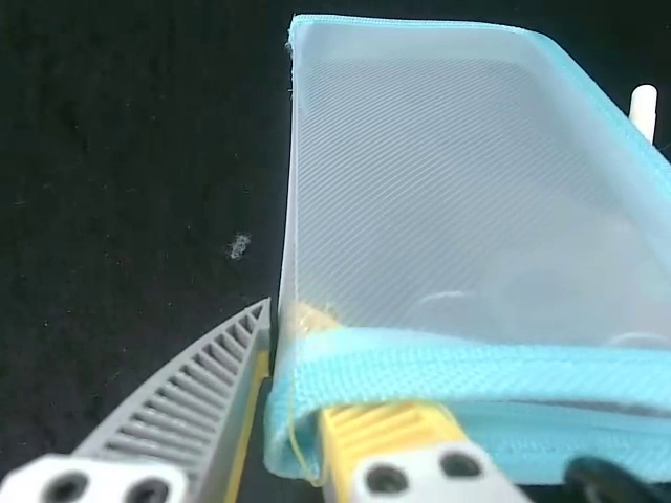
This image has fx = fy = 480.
Query: Does the spot at x=495, y=325 appear closer to the camera than the spot at x=419, y=459 in this picture?
Result: No.
Query: Taking depth into account, what's the distance between the spot at x=202, y=453 and the spot at x=136, y=174? Answer in millimeters. Number only.
Result: 201
Query: Which is nearer to the camera, would you say: the spot at x=202, y=453 or the spot at x=619, y=100?
Result: spot at x=202, y=453
Query: How far from the camera would you say the spot at x=323, y=253 is? Answer in millimeters. Number only.
Result: 196
